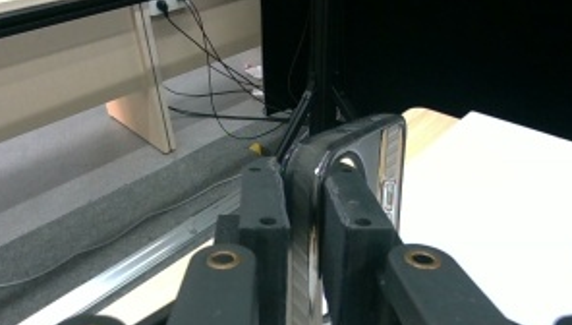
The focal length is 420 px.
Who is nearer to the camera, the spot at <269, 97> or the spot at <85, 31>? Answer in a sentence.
It's the spot at <85, 31>.
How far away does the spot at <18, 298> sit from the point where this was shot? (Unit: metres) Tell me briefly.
1.3 m from the camera.
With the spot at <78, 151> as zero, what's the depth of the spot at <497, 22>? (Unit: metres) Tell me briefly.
Estimated -0.8 m.
